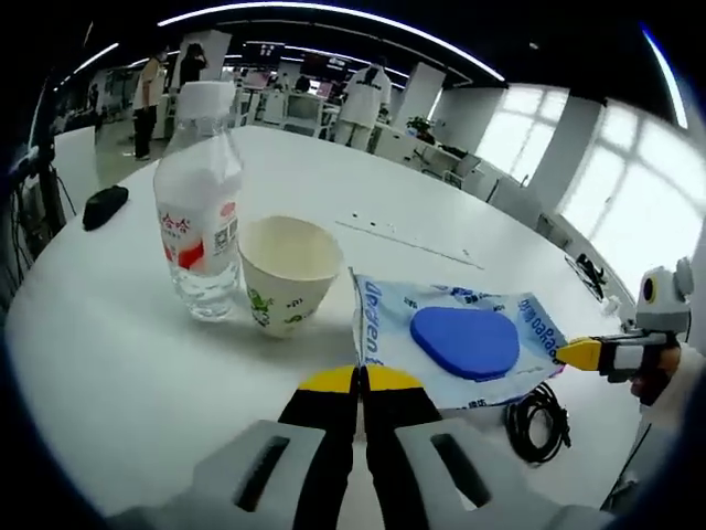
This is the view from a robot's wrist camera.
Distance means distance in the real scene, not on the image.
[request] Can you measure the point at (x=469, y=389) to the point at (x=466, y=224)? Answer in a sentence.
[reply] Taking depth into account, the point at (x=469, y=389) and the point at (x=466, y=224) are 0.516 metres apart.
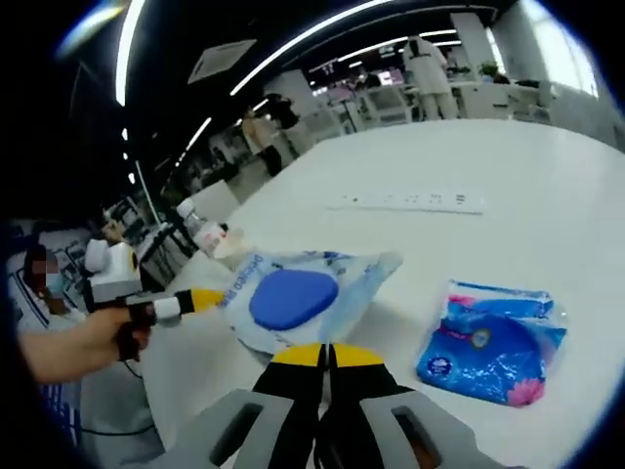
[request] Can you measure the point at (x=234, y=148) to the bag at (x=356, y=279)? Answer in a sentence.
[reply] Taking depth into account, the point at (x=234, y=148) and the bag at (x=356, y=279) are 5.144 metres apart.
